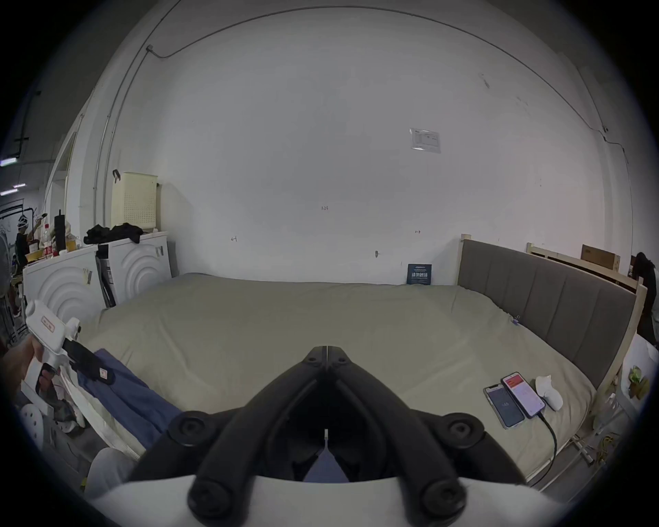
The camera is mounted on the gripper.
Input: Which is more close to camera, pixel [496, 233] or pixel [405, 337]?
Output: Pixel [405, 337].
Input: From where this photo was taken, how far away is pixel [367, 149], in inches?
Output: Roughly 43.6in.
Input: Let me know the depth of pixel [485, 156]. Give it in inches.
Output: Roughly 40.5in.
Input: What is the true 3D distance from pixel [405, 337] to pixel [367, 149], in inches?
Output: Roughly 43.7in.
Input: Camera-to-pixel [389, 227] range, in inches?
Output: Roughly 47.5in.
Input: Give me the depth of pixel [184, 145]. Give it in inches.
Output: Roughly 45.0in.
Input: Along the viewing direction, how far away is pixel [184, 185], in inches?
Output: Roughly 48.0in.
